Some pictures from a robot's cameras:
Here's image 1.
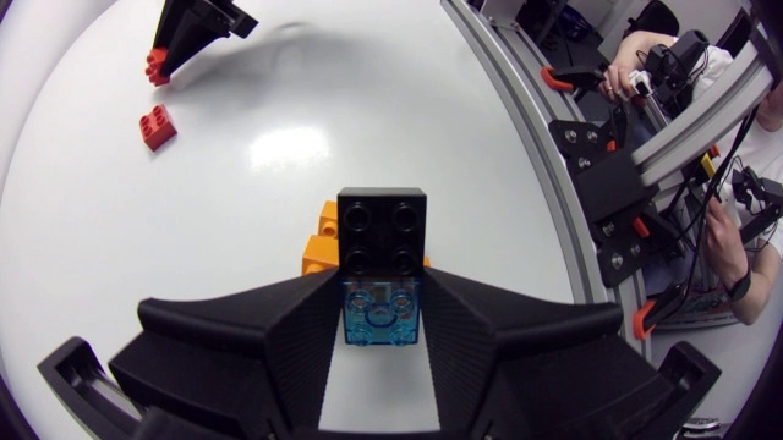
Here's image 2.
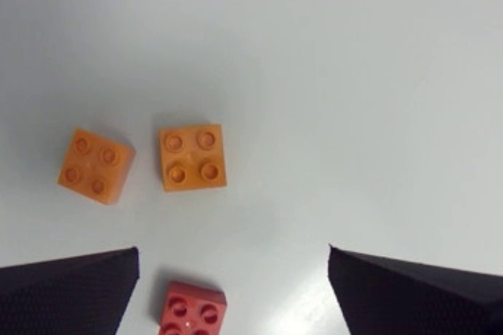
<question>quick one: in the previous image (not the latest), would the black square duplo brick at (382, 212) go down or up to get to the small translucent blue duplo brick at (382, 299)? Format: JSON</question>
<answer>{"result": "down"}</answer>
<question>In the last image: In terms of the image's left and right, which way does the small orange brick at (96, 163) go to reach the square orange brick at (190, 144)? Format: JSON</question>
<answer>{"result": "right"}</answer>
